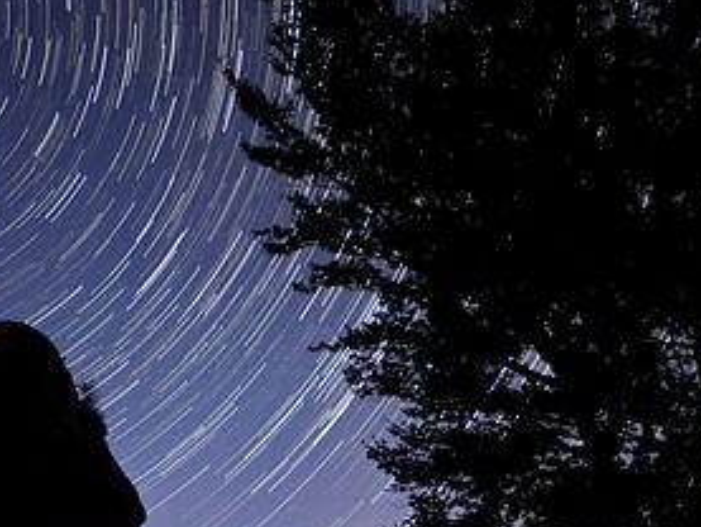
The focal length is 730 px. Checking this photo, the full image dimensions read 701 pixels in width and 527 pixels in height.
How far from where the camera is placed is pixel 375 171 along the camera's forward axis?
9.87m

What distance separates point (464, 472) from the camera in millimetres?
8737

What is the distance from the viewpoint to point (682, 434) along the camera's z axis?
25.3ft

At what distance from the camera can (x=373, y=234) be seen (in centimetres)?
987

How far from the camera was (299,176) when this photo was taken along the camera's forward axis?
1041 centimetres

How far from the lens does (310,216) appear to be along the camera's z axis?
10185 mm

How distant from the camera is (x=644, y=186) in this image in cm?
834

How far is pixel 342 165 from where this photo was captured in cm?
1018

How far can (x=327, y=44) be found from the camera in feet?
32.7
